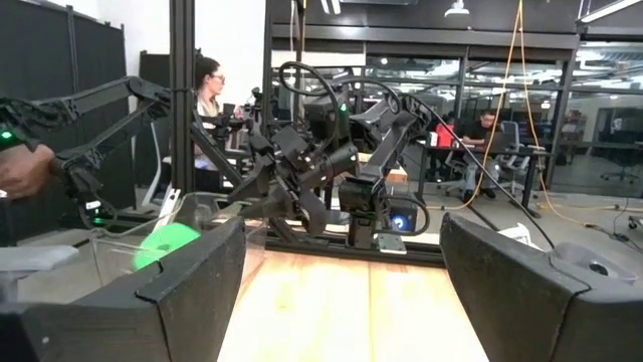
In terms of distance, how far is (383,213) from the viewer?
613 millimetres

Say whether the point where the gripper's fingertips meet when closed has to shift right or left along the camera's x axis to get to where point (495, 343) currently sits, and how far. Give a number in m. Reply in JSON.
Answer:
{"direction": "right", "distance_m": 0.033}

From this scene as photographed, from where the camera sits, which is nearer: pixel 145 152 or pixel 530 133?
pixel 145 152

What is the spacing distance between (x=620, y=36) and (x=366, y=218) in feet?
16.118

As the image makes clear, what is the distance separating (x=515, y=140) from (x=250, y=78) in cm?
306.6

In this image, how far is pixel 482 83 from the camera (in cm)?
384.9

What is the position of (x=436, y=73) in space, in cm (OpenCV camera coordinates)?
(140.2, -125.1, 389.2)

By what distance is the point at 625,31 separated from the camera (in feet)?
12.139

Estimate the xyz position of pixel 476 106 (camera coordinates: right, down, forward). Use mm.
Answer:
(1886, -869, 3895)

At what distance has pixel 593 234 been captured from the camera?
10.300 ft

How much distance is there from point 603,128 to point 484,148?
172.4 centimetres

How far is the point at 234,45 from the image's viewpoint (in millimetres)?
3440

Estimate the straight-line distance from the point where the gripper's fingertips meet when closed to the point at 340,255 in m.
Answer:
0.542

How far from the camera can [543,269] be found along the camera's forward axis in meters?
0.068

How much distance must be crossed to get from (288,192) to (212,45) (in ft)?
11.546

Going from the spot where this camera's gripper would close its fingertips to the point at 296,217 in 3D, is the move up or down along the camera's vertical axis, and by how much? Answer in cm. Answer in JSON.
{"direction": "down", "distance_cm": 3.6}

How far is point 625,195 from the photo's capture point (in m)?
4.138

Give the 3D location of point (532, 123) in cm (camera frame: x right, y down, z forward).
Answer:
(259.9, -67.4, 393.9)

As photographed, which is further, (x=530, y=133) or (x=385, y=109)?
(x=530, y=133)

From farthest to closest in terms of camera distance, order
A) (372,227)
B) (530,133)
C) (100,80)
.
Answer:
(530,133), (100,80), (372,227)

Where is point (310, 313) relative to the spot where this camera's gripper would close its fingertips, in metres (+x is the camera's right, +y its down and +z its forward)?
(-0.022, 0.169, 0.346)

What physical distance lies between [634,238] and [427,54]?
276.8 centimetres

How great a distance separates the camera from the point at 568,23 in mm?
3604

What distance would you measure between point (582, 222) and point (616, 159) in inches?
54.90

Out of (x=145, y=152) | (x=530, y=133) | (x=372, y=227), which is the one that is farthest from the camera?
(x=530, y=133)

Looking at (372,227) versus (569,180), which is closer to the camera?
(372,227)

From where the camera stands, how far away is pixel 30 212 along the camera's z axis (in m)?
2.424
